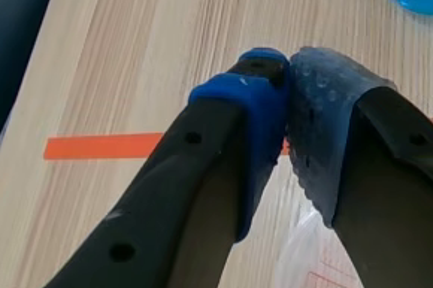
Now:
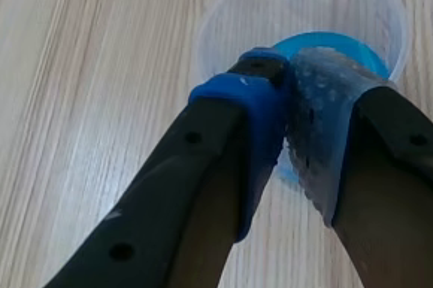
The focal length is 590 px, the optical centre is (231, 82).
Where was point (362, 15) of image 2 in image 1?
out of view
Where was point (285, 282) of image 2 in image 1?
[418, 93]
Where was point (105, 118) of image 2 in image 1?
out of view
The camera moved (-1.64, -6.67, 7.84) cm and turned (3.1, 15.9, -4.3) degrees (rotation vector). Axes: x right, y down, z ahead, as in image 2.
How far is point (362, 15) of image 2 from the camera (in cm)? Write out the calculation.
Match in image 1: out of view, so can't triangulate
Depth by eye: about 28.0 cm
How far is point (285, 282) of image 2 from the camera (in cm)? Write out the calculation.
Match in image 1: (418, 93)
Lens distortion: small
With the camera's turn undone = (418, 93) rotated by (-3.1, -15.9, 4.3) degrees = (246, 131)
Shift in y = 131 - 282 = -151 px
Pixels from centre = 131 - 82 = 49 px
Depth = (focal length * move down - pixels from centre * move ahead) / shift = (590 * (-6.67) - 49 * 7.84) / (-151) = (-3935.3 - 384.16) / (-151) = -4319.46 / (-151) = 28.6 cm
